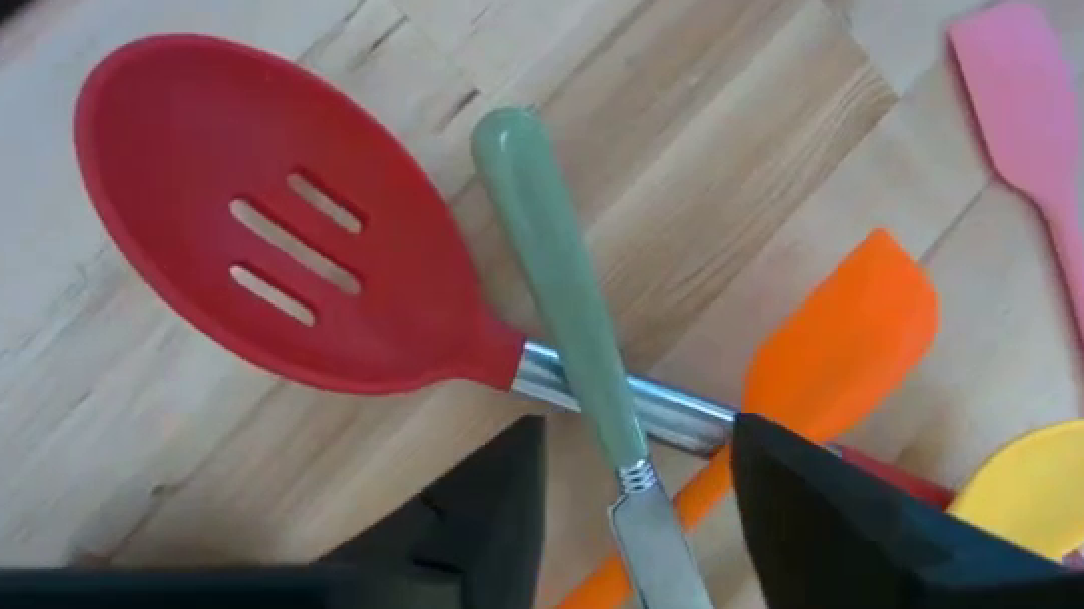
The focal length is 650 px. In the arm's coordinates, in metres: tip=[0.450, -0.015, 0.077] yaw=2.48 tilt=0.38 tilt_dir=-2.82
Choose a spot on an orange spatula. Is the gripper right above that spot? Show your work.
Orange spatula: at (842, 351)
Spot straight below the gripper: (572, 395)
Offset right in the image ≈ 0.075 m
Offset up in the image ≈ 0.011 m
Image right, in the arm's axes = (cos(yaw), sin(yaw)) = (cos(2.48), sin(2.48)) = (-0.789, 0.614)
Image up, in the arm's axes = (-sin(yaw), cos(yaw)) = (-0.614, -0.789)
Move = offset right * image right + offset up * image up = 0.075 * (-0.789, 0.614) + 0.011 * (-0.614, -0.789) = (-0.066, 0.037) m
Target = tip + move = (0.450, -0.015) + (-0.066, 0.037) = (0.384, 0.022) m
Length of the move = sqrt((-0.066)^2 + 0.037^2) = 0.076 m
Lined up (within 0.02 m)? 0.076 >= 0.02, so no
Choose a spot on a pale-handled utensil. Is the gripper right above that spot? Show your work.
Pale-handled utensil: at (515, 163)
Spot straight below the gripper: (572, 395)
Offset right in the image ≈ -0.015 m
Offset up in the image ≈ 0.060 m
Image right, in the arm's axes = (cos(yaw), sin(yaw)) = (cos(2.48), sin(2.48)) = (-0.789, 0.614)
Image up, in the arm's axes = (-sin(yaw), cos(yaw)) = (-0.614, -0.789)
Move = offset right * image right + offset up * image up = -0.015 * (-0.789, 0.614) + 0.060 * (-0.614, -0.789) = (-0.025, -0.057) m
Target = tip + move = (0.450, -0.015) + (-0.025, -0.057) = (0.425, -0.072) m
Length of the move = sqrt((-0.025)^2 + (-0.057)^2) = 0.062 m
Lined up (within 0.02 m)? 0.062 >= 0.02, so no
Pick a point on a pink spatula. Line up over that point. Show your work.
Pink spatula: at (1014, 71)
Spot straight below the gripper: (572, 395)
Offset right in the image ≈ 0.157 m
Offset up in the image ≈ 0.103 m
Image right, in the arm's axes = (cos(yaw), sin(yaw)) = (cos(2.48), sin(2.48)) = (-0.789, 0.614)
Image up, in the arm's axes = (-sin(yaw), cos(yaw)) = (-0.614, -0.789)
Move = offset right * image right + offset up * image up = 0.157 * (-0.789, 0.614) + 0.103 * (-0.614, -0.789) = (-0.187, 0.015) m
Target = tip + move = (0.450, -0.015) + (-0.187, 0.015) = (0.263, 0.000) m
Length of the move = sqrt((-0.187)^2 + 0.015^2) = 0.188 m
Already lined up (within 0.02 m)? 0.188 >= 0.02, so no
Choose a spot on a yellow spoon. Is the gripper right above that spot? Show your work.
Yellow spoon: at (1046, 491)
Spot straight below the gripper: (572, 395)
Offset right in the image ≈ 0.150 m
Offset up in the image ≈ -0.034 m
Image right, in the arm's axes = (cos(yaw), sin(yaw)) = (cos(2.48), sin(2.48)) = (-0.789, 0.614)
Image up, in the arm's axes = (-sin(yaw), cos(yaw)) = (-0.614, -0.789)
Move = offset right * image right + offset up * image up = 0.150 * (-0.789, 0.614) + (-0.034) * (-0.614, -0.789) = (-0.097, 0.119) m
Target = tip + move = (0.450, -0.015) + (-0.097, 0.119) = (0.353, 0.104) m
Length of the move = sqrt((-0.097)^2 + 0.119^2) = 0.154 m
Lined up (within 0.02 m)? 0.154 >= 0.02, so no
